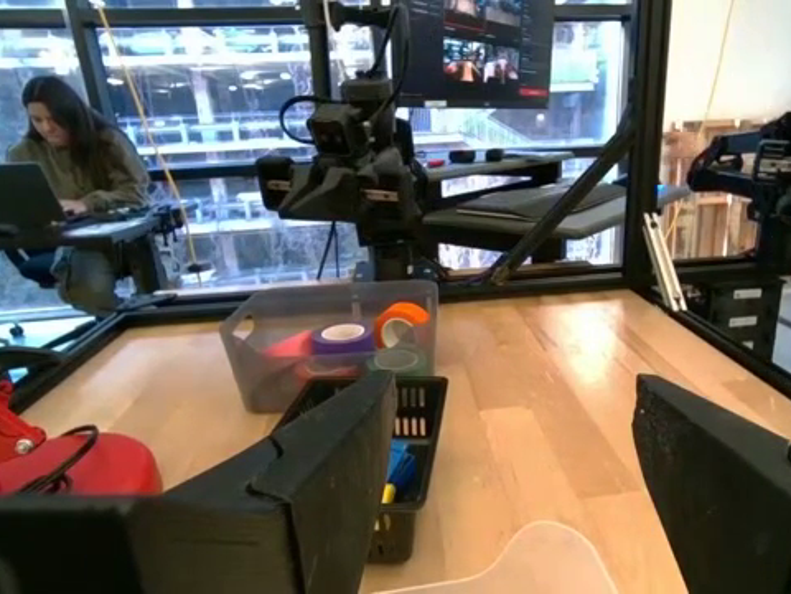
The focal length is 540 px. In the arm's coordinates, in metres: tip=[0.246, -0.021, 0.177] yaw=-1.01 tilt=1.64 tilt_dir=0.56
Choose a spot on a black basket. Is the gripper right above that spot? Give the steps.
Black basket: at (421, 390)
Spot straight below the gripper: below the image
Error right in the image ≈ -0.047 m
Error up in the image ≈ 0.292 m
Image right, in the arm's axes = (cos(yaw), sin(yaw)) = (cos(-1.01), sin(-1.01)) = (0.532, -0.847)
Image up, in the arm's axes = (-sin(yaw), cos(yaw)) = (0.847, 0.532)
Move = error right × image right + error up × image up = -0.047 × (0.532, -0.847) + 0.292 × (0.847, 0.532) = (0.222, 0.195) m
New position = tip + move = (0.246, -0.021) + (0.222, 0.195) = (0.468, 0.174) m
Distance to move = √(0.222² + 0.195²) = 0.295 m
Lined up (within 0.02 m)? 0.295 ≥ 0.02, so no
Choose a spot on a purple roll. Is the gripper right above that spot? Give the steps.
Purple roll: at (345, 339)
Spot straight below the gripper: below the image
Error right in the image ≈ -0.127 m
Error up in the image ≈ 0.384 m
Image right, in the arm's axes = (cos(yaw), sin(yaw)) = (cos(-1.01), sin(-1.01)) = (0.532, -0.847)
Image up, in the arm's axes = (-sin(yaw), cos(yaw)) = (0.847, 0.532)
Move = error right × image right + error up × image up = -0.127 × (0.532, -0.847) + 0.384 × (0.847, 0.532) = (0.258, 0.312) m
New position = tip + move = (0.246, -0.021) + (0.258, 0.312) = (0.504, 0.291) m
Distance to move = √(0.258² + 0.312²) = 0.405 m
Lined up (within 0.02 m)? 0.405 ≥ 0.02, so no
